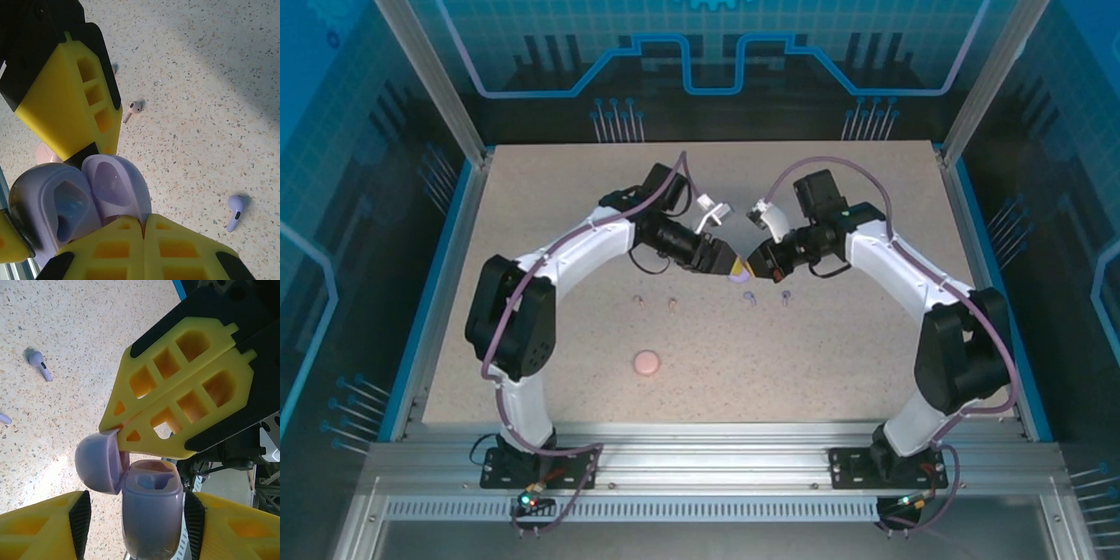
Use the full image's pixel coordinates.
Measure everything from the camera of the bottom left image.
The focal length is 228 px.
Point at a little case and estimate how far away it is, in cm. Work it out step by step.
Location: (152, 513)
Opposite edges: (102, 432), (177, 548)
Span in the image = √((177 − 102)² + (548 − 432)²) = 138 px
True span ≈ 5.1 cm
Depth = focal length × true span ÷ span in the image = 228 × 5.1 ÷ 138 = 8.4 cm
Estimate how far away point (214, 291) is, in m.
0.08
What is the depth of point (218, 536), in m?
0.06
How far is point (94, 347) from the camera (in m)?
0.30
